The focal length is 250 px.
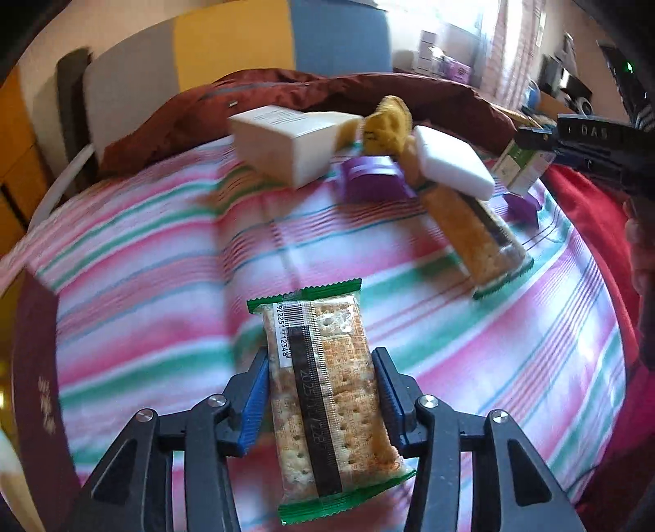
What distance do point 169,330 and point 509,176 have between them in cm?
29.8

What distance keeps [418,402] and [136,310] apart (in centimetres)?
18.1

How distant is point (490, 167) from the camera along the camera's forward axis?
0.288m

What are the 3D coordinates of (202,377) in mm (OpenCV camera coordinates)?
(-68, 52, 126)

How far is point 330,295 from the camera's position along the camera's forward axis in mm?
128

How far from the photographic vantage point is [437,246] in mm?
182

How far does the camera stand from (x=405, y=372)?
0.127m

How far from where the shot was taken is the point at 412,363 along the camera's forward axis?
0.426 ft

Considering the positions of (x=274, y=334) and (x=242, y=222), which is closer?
(x=274, y=334)

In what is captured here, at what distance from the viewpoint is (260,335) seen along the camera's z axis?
139mm

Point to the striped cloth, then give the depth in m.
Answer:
[143, 285], 0.155 m

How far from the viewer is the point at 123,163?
23.3 centimetres

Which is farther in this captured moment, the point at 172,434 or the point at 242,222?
the point at 242,222

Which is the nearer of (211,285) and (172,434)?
(172,434)

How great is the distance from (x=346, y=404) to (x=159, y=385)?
109mm

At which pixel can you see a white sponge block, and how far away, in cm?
(450, 167), 14.8 cm

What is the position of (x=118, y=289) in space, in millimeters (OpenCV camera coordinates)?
(-163, 3, 153)

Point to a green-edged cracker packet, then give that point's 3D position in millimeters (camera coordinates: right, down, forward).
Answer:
(328, 393), at (3, 44, 97)

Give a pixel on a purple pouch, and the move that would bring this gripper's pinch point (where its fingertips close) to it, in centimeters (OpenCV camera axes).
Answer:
[368,180], offset (3.9, -12.2, 6.2)

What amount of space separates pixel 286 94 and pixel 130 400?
0.387 metres

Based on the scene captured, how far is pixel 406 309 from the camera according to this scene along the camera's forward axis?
0.490 feet
